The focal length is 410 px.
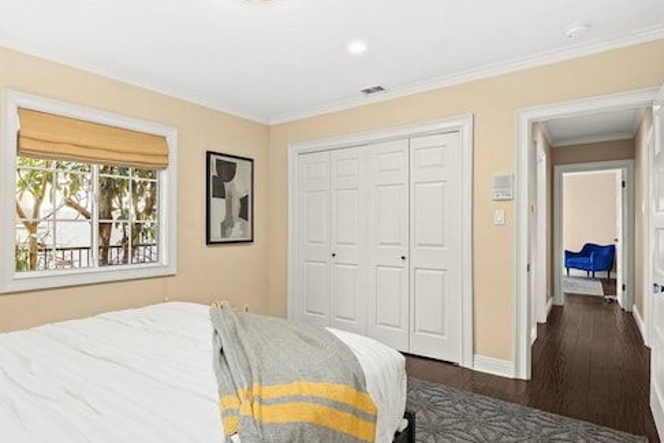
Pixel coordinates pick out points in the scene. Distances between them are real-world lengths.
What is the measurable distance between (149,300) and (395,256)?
2312 mm

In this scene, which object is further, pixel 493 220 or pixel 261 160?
pixel 261 160

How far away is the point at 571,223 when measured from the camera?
10.1 m

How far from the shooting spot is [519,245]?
3.35 m

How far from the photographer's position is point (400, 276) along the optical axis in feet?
13.0

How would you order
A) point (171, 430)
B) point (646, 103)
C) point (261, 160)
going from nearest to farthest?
point (171, 430) < point (646, 103) < point (261, 160)

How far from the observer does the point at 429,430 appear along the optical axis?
2449 mm

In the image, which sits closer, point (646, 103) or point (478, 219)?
point (646, 103)

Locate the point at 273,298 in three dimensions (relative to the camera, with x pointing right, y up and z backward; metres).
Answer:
(-0.70, -0.91, -4.77)

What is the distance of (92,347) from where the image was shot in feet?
5.64

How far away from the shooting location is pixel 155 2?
2.29 metres

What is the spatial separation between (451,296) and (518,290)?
21.2 inches

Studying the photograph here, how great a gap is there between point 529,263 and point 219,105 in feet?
10.6

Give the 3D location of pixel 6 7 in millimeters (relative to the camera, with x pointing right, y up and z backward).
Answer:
(-1945, 1275, -2270)

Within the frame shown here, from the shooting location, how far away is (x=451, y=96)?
3658mm

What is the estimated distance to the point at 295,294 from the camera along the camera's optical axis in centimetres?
464

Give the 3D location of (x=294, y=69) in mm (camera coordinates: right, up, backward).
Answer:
(-322, 1258, -3364)

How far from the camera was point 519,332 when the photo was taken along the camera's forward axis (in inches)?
131

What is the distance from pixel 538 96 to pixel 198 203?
308 cm

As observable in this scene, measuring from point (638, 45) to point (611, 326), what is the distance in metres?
3.55

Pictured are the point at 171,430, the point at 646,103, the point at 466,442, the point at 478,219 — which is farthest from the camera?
the point at 478,219

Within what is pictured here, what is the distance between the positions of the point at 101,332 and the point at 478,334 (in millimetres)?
2867
